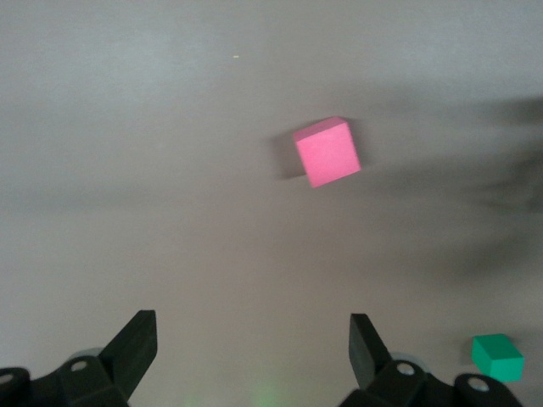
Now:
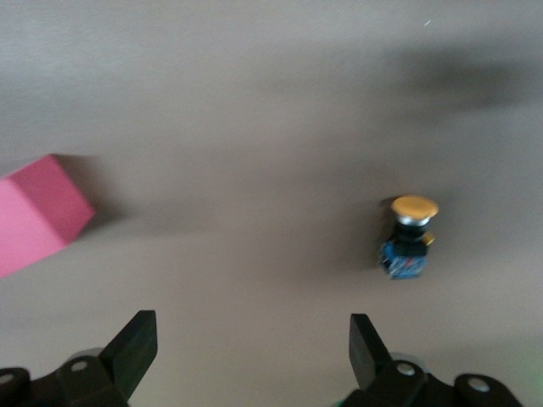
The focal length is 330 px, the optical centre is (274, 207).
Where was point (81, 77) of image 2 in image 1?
[372, 70]
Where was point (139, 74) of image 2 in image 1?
[406, 70]
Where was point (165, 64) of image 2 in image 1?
[423, 64]
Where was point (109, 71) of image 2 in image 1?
[389, 67]
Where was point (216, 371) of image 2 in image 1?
[391, 292]
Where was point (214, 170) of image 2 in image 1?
[433, 136]
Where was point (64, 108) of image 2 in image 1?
[355, 88]
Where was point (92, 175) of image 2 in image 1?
[358, 133]
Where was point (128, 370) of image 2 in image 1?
on the gripper
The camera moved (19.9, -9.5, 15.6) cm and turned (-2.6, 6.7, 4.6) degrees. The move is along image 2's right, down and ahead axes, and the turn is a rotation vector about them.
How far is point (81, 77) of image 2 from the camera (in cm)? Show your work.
Same point in image 1: (372, 70)
Lens distortion: small
Without the rotation = (372, 70) rotated by (2.6, -6.7, -4.6) degrees = (321, 50)
Parallax in x = 321 - 81 = 240 px
Pixels from centre = 321 - 274 = 47 px
Depth = (focal length · move right - pixels from centre · move ahead) / parallax = (330 · 19.9 - 47 · 15.6) / 240 = (6567 - 733.2) / 240 = 5833.8 / 240 = 24.3 cm
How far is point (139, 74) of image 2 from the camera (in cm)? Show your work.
Same point in image 1: (406, 70)
Lens distortion: small
Without the rotation = (406, 70) rotated by (2.6, -6.7, -4.6) degrees = (354, 49)
Parallax in x = 354 - 139 = 215 px
Pixels from centre = 354 - 274 = 80 px
Depth = (focal length · move right - pixels from centre · move ahead) / parallax = (330 · 19.9 - 80 · 15.6) / 215 = (6567 - 1248) / 215 = 5319 / 215 = 24.7 cm
